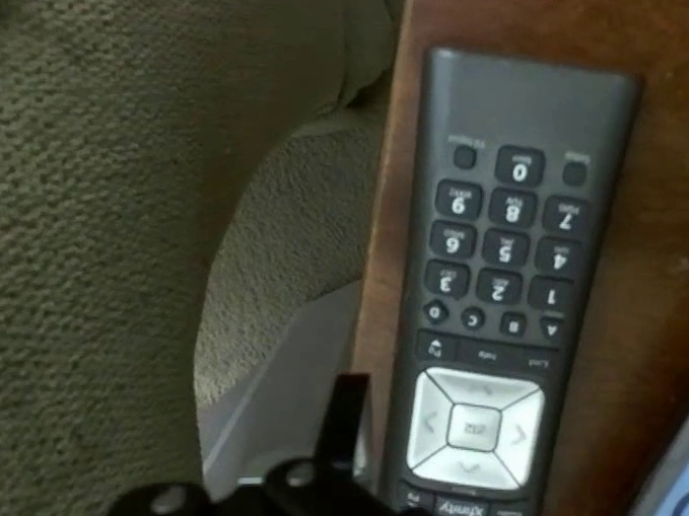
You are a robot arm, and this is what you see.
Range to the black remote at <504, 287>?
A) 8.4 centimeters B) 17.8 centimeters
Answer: B)
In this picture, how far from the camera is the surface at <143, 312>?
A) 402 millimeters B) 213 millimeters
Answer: B)
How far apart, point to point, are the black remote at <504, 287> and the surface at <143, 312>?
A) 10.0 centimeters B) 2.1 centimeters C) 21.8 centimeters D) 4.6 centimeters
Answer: A)
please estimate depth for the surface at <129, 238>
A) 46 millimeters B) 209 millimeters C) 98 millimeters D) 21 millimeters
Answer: B)
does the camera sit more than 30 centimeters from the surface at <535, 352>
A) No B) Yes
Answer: A)
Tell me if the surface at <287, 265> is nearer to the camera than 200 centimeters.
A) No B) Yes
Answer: B)
